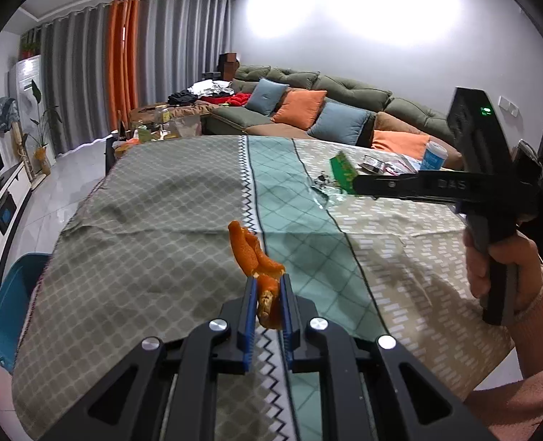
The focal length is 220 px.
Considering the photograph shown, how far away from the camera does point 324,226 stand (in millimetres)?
229

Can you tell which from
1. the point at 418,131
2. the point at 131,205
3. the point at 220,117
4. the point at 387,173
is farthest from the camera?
the point at 220,117

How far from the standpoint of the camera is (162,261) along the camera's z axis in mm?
164

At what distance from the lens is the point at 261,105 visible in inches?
77.74

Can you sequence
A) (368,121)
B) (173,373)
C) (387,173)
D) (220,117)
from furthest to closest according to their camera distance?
1. (220,117)
2. (368,121)
3. (387,173)
4. (173,373)

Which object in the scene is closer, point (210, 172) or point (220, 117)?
point (210, 172)

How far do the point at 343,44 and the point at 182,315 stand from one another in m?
2.386

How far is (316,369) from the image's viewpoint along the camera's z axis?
0.218ft

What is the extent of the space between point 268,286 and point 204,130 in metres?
2.410

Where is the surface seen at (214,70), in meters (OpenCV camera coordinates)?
(-0.908, -2.448, 2.918)

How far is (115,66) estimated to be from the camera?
1.968 meters

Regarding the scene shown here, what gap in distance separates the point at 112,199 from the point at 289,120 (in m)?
1.777

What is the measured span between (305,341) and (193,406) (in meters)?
0.048

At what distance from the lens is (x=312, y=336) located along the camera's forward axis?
75 mm

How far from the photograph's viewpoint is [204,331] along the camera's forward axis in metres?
0.073

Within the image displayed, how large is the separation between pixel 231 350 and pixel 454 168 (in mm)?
1503

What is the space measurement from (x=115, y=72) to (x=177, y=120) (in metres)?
2.598

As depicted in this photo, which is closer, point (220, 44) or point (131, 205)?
point (131, 205)

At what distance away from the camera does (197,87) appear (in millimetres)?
2411

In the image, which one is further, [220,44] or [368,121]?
[220,44]

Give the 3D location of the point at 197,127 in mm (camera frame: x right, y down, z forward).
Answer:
(-387, -488, 1047)

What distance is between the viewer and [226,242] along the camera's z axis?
192 mm

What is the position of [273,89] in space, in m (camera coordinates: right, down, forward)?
(0.020, -1.282, 1.897)
